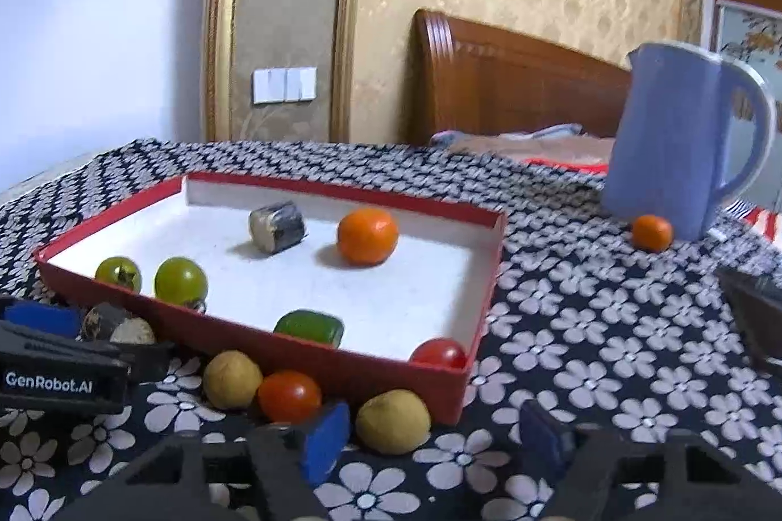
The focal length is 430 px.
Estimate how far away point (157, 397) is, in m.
0.162
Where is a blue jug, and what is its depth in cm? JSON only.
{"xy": [668, 162], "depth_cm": 41.3}
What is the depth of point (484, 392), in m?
0.201
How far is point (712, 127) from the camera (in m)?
0.377
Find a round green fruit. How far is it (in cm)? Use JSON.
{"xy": [115, 270], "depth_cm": 20.9}
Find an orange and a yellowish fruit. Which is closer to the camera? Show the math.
Orange: at (367, 231), depth ~ 28.0 cm
Yellowish fruit: at (393, 421), depth ~ 15.6 cm
Comparison: 15.6 < 28.0
Closer to the camera: yellowish fruit
